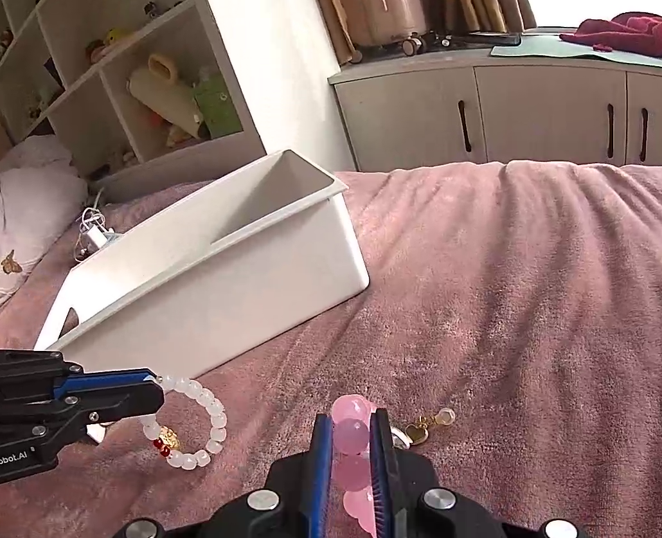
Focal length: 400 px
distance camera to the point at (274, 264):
0.29 m.
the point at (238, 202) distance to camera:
0.42 m.
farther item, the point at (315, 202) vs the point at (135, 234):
The point at (135, 234).
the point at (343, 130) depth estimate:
1.02 m.
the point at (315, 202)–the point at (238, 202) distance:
0.18 m.
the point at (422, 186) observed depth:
0.44 m.
